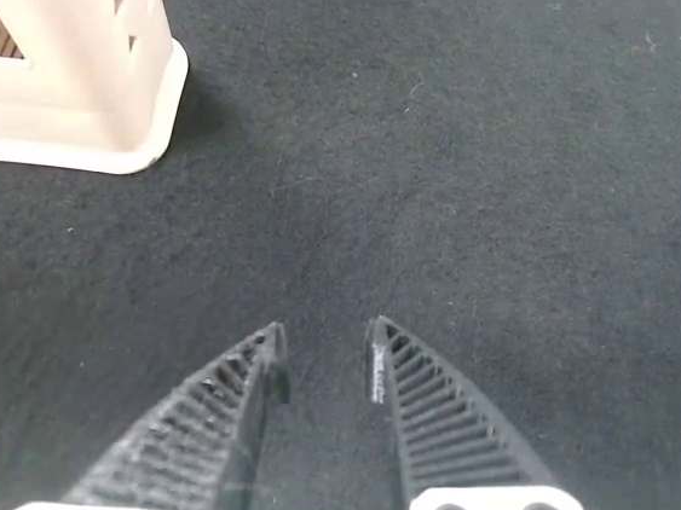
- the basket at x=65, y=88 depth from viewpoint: 17 cm
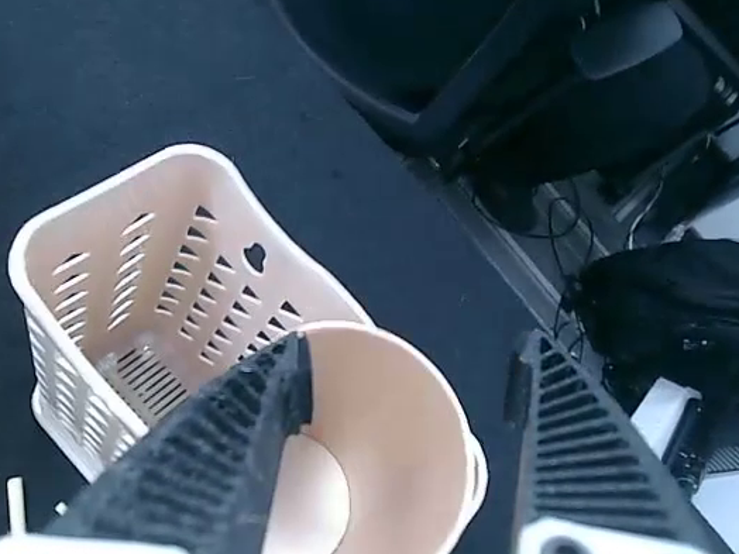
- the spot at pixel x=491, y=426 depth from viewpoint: 39 cm
